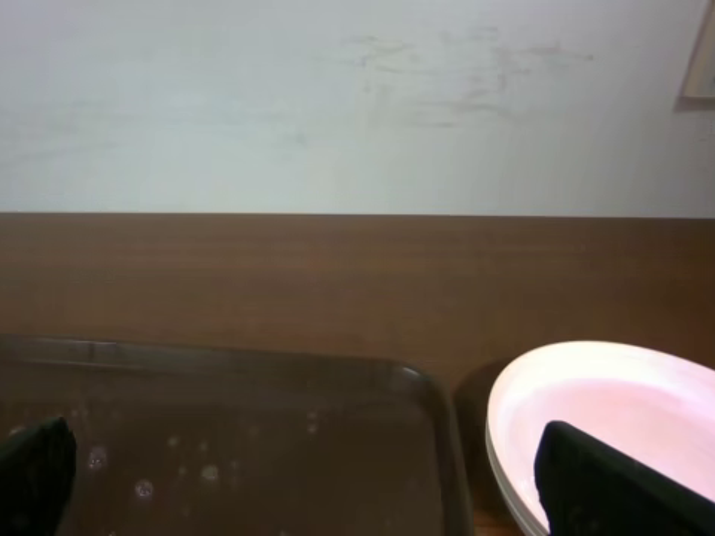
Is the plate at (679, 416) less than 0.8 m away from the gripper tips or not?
Yep

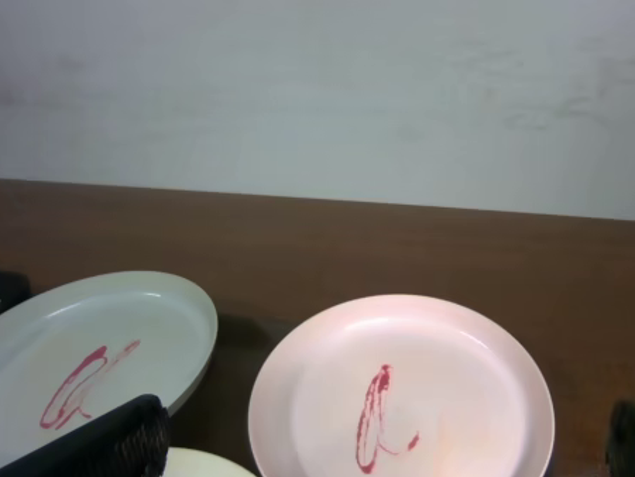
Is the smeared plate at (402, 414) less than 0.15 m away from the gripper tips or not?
Nope

